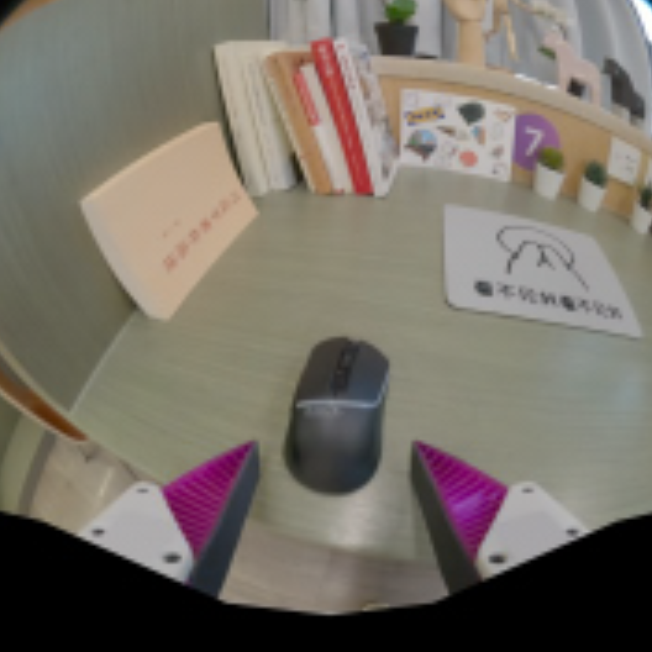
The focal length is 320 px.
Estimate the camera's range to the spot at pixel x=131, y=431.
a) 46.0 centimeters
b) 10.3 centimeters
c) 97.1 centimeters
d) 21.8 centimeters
d

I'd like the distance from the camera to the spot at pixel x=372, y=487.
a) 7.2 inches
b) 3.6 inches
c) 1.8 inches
a

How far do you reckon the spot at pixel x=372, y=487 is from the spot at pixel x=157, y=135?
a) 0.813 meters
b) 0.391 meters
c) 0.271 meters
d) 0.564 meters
b

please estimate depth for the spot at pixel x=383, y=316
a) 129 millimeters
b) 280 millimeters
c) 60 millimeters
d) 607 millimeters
b

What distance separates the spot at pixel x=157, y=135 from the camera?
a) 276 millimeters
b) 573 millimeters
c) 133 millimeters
a

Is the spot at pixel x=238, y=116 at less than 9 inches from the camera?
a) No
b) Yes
a

